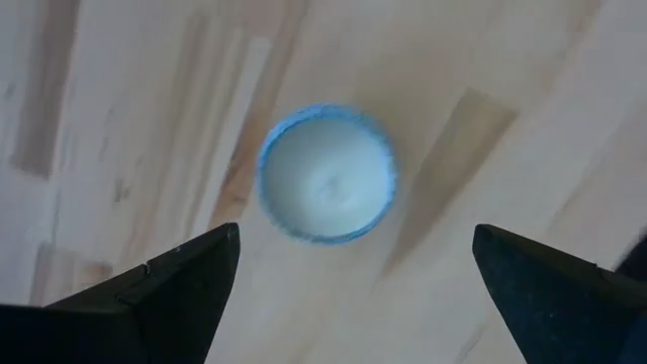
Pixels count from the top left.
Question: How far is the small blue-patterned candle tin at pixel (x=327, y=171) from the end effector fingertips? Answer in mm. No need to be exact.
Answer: ~51 mm.

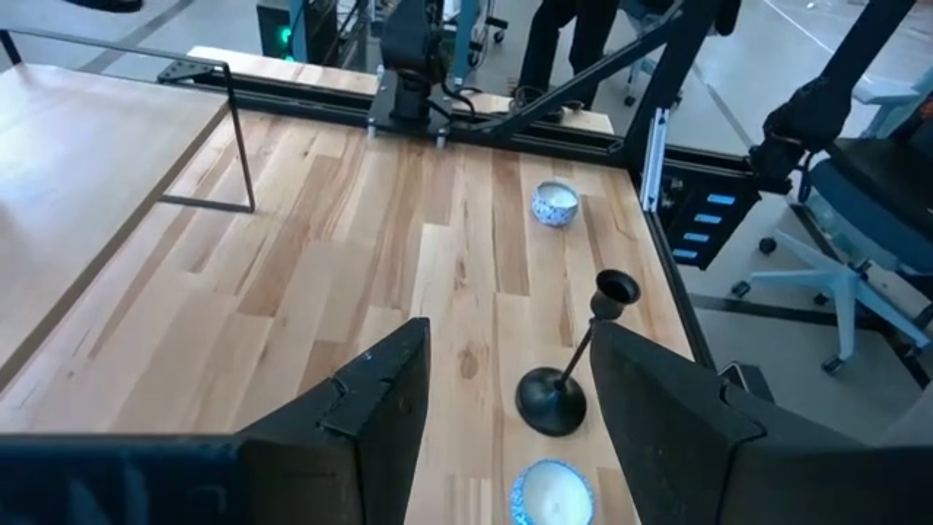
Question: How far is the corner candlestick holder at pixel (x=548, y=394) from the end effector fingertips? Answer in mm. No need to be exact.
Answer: ~348 mm.

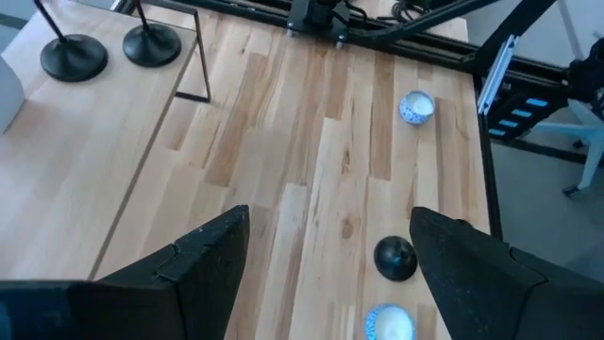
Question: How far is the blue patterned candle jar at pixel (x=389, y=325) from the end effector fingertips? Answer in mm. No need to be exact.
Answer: ~372 mm.

